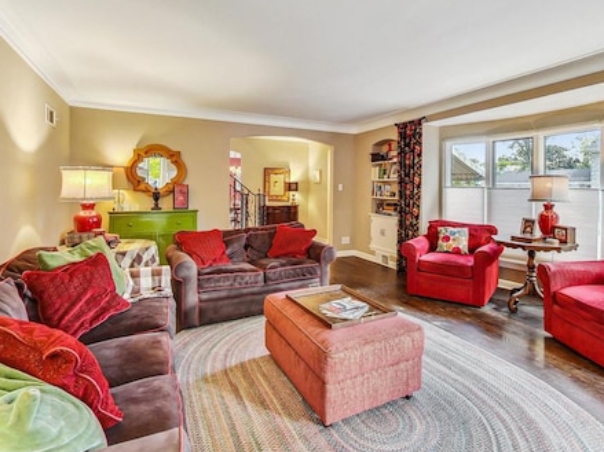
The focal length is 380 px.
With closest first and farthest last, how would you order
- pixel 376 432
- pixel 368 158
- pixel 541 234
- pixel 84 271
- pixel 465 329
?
pixel 376 432
pixel 84 271
pixel 465 329
pixel 541 234
pixel 368 158

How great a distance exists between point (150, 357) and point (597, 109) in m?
4.58

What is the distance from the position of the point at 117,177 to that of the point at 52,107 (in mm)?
1265

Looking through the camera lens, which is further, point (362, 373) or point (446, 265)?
point (446, 265)

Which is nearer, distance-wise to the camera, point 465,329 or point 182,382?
point 182,382

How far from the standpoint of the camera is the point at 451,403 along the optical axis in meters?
2.11

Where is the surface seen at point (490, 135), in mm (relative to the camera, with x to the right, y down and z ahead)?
(2506, -1200, 4767)

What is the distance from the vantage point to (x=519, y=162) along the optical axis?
4.53m

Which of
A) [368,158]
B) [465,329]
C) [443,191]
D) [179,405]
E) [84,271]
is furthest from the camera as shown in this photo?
[368,158]

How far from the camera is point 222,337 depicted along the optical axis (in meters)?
3.20

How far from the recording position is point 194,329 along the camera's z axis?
3408 millimetres

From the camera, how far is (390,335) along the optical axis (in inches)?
79.7

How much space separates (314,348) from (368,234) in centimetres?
485

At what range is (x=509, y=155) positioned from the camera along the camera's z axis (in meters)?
4.63

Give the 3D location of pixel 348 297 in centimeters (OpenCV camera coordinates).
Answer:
(34, 51, 263)

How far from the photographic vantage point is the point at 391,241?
6.01 m

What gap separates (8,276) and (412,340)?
214 cm

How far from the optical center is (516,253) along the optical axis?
453 cm

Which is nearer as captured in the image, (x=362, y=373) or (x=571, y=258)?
(x=362, y=373)

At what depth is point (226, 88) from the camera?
451 centimetres

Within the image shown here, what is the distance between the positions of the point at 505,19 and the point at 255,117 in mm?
4041

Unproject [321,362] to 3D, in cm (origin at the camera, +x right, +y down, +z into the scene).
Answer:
(11, 70, 190)

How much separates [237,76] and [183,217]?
2.32 m
